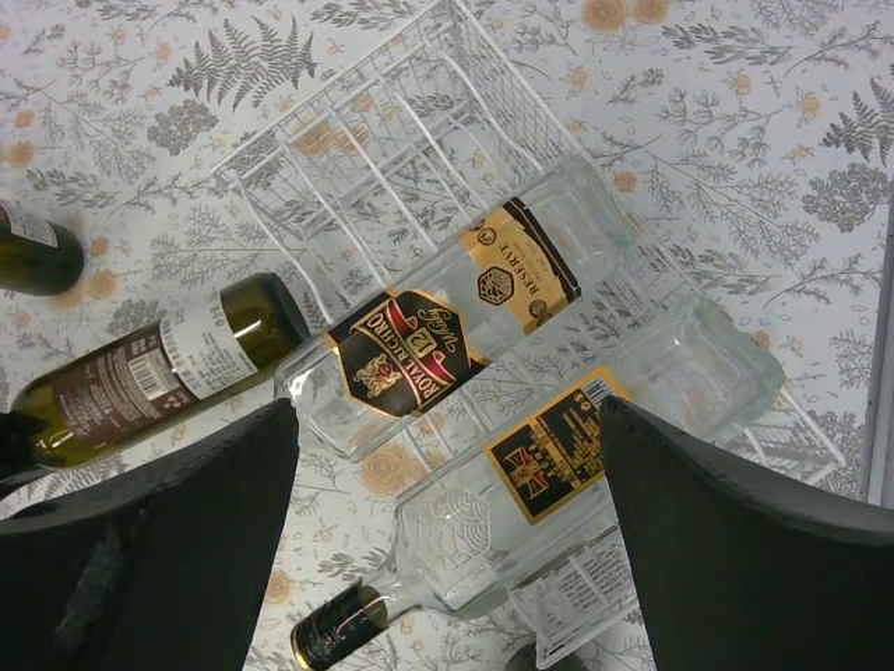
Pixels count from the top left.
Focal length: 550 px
The brown label at column 525, row 278 is approximately 4 cm in width.
The brown label at column 525, row 278 is at a depth of 27 cm.
The distance from the brown label at column 525, row 278 to the wine bottle at column 42, row 257 is 47 cm.
From the viewpoint of this photo, the wine bottle at column 42, row 257 is 49 cm away.
